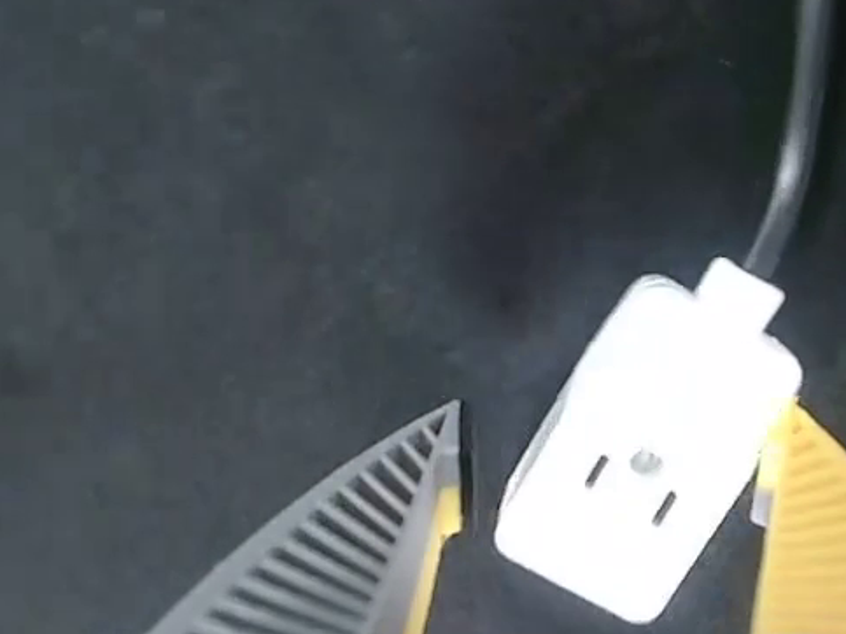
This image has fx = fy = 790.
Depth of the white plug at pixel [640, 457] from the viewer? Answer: About 11.7 centimetres.
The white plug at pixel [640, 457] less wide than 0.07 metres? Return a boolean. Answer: True
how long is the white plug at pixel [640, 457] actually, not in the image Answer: About 5.4 centimetres.
